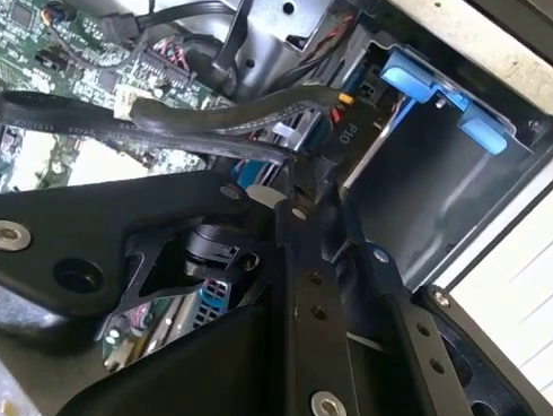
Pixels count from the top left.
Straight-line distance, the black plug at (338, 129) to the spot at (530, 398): 9.4 cm.
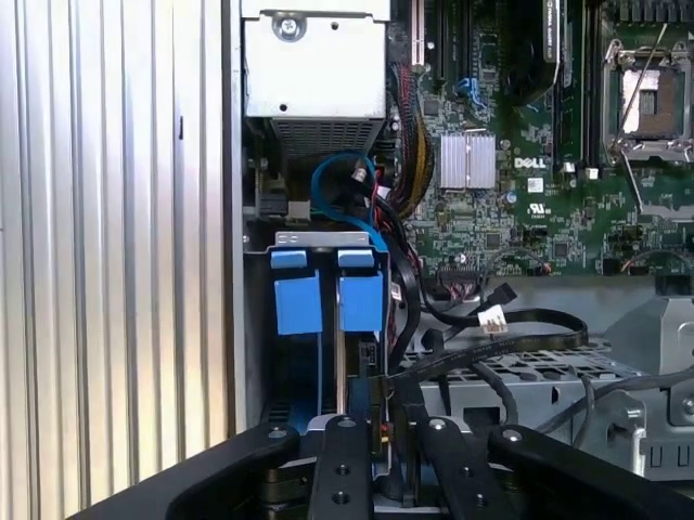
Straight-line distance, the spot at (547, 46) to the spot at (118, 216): 33.5 cm.
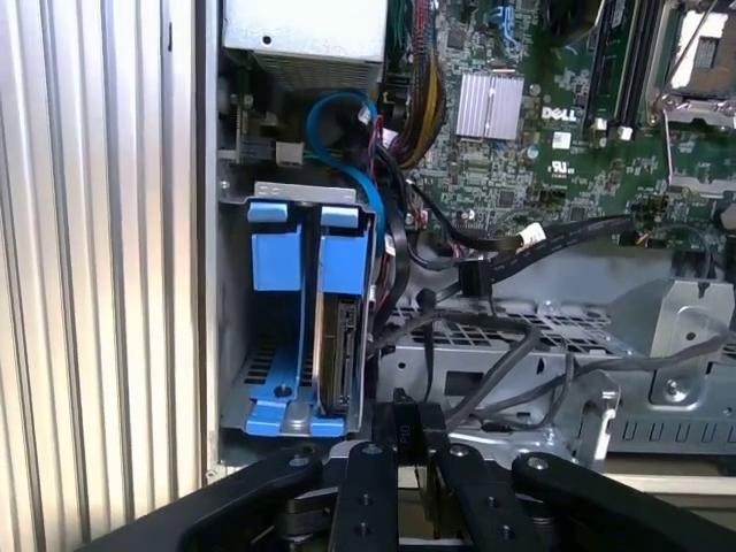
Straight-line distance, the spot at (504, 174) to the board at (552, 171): 3.7 cm.
